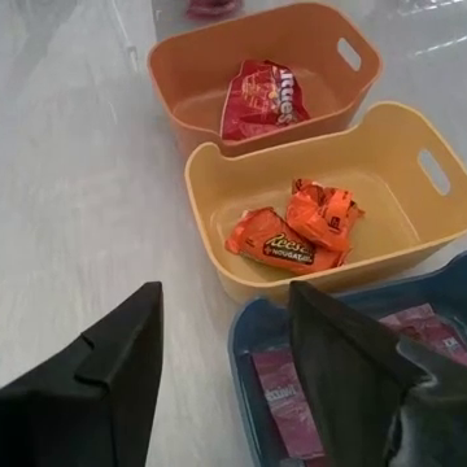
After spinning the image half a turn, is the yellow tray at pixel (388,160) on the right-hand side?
No.
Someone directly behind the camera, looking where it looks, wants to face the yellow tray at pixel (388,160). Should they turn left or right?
Right.
